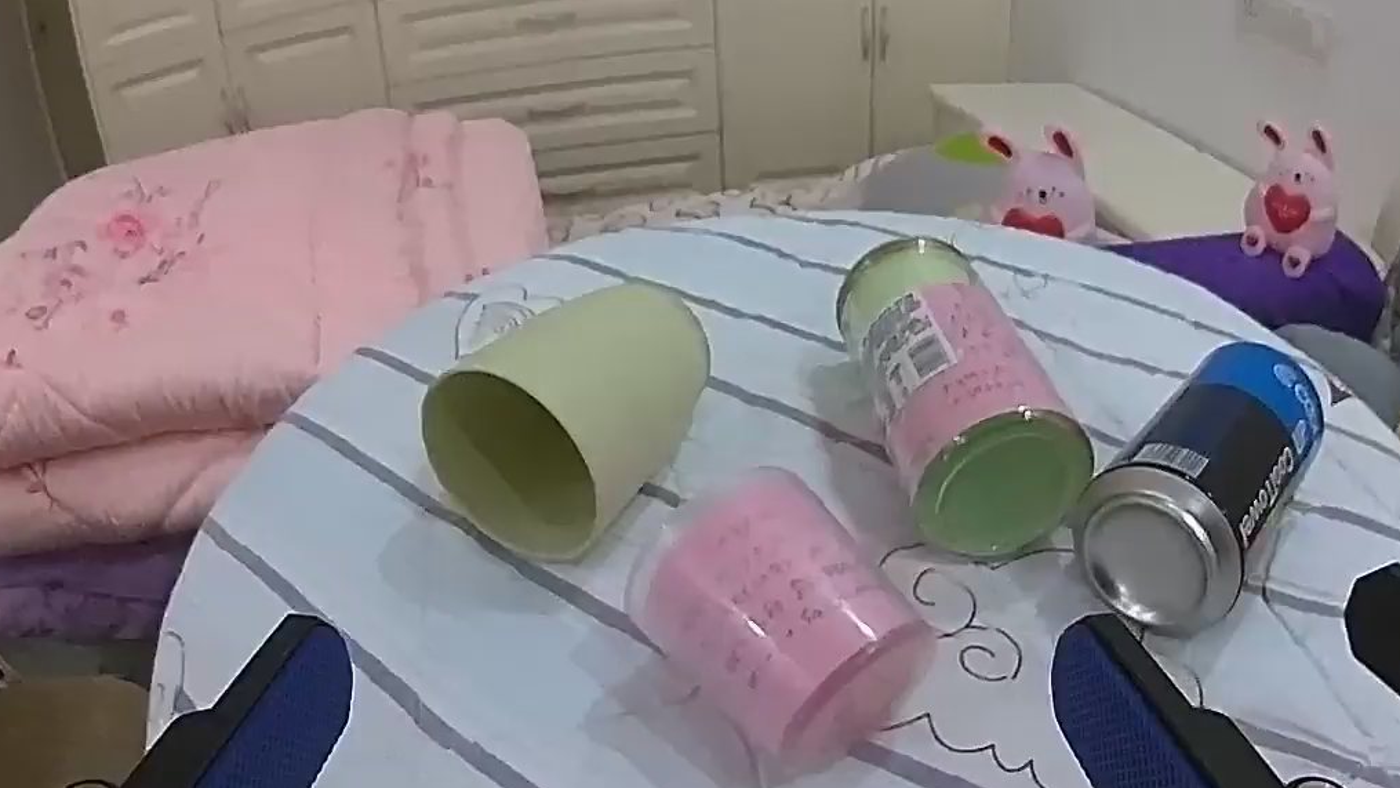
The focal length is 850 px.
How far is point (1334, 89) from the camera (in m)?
1.00
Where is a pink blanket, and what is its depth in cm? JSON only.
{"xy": [90, 381], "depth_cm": 69.7}
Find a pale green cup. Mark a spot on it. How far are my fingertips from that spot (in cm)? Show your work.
Where the fingertips would meet: at (695, 600), depth ~ 13.1 cm
Pale green cup: at (573, 411), depth ~ 26.7 cm
Ahead = object depth - fingertip depth = 26.7 - 13.1 = 13.6 cm
Right of the fingertips ~ -3.9 cm
Down from the fingertips ~ -2.4 cm
Total distance = sqrt(ahead**2 + right**2 + down**2) = sqrt(13.6**2 + (-3.9)**2 + (-2.4)**2) = 14.4 cm
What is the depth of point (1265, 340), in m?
0.40
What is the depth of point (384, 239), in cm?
100.0
